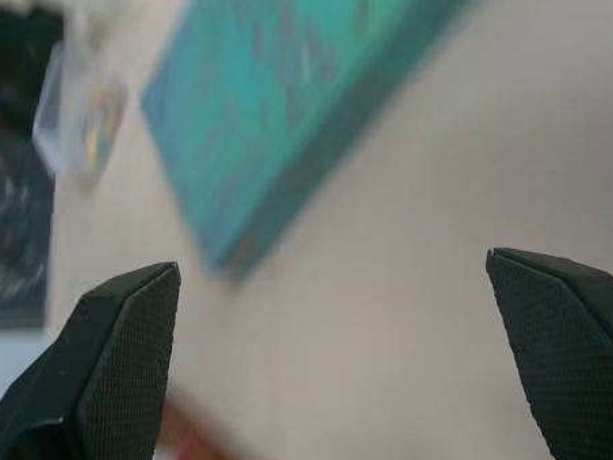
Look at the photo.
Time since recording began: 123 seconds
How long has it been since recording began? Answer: 123 seconds
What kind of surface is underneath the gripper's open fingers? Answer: A pale, plain surface
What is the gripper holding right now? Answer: The gripper is not holding anything; its fingers are open and empty.
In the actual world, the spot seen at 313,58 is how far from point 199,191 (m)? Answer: As the crow flies, the spot seen at 313,58 to point 199,191 is 0.103 m.
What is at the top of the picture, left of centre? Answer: It is a blurry teal, box-shaped object with flat sides.
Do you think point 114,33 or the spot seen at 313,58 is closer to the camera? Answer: For point 114,33 versus the spot seen at 313,58, closer to the camera is the spot seen at 313,58.
